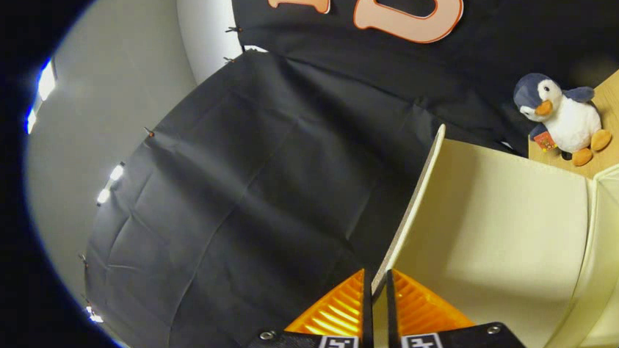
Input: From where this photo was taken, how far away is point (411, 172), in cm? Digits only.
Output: 73.5
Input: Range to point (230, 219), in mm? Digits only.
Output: 691
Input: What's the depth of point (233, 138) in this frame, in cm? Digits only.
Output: 81.2
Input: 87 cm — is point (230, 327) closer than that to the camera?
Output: Yes.
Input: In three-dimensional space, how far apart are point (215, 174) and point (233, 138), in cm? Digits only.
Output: 15.7
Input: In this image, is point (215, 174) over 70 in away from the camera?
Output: No.
